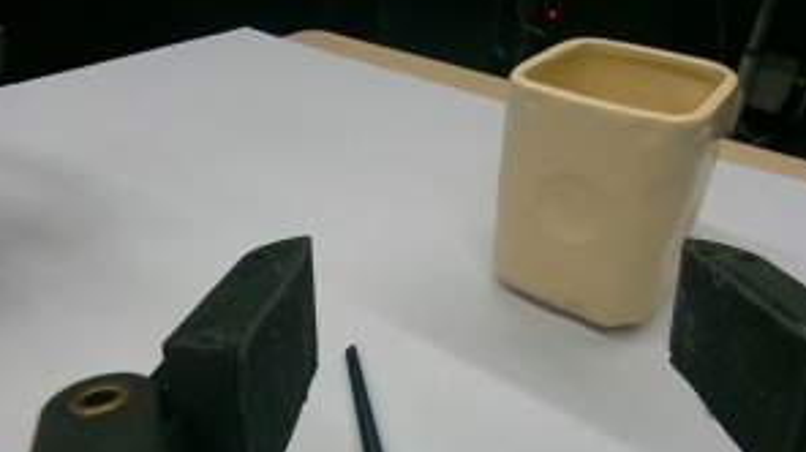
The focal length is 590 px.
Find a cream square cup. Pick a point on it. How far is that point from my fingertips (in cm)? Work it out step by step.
Where the fingertips would meet: at (489, 273), depth ≈ 11.2 cm
Cream square cup: at (630, 118), depth ≈ 21.9 cm
Ahead = object depth - fingertip depth = 21.9 - 11.2 = 10.7 cm
Right of the fingertips ≈ 6.1 cm
Down from the fingertips ≈ -5.1 cm
Distance = √(ahead² + right² + down²) = √(10.7² + 6.1² + (-5.1)²) = 13.3 cm
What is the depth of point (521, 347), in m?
0.273
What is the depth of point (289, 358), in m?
0.084
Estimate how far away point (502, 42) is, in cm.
181.6
